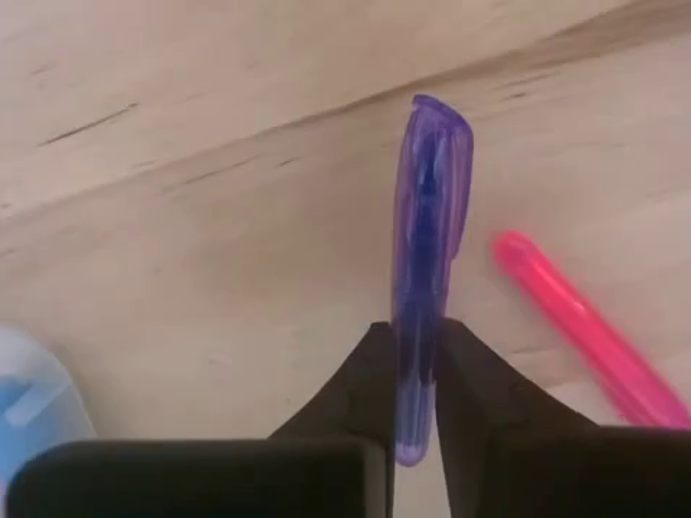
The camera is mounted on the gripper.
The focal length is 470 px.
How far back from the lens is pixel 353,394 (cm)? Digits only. 6.8
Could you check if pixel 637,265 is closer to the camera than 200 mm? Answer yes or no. yes
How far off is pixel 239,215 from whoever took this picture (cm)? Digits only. 12.2
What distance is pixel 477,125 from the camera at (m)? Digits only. 0.112
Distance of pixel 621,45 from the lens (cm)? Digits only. 10.4
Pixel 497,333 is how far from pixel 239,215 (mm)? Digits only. 77
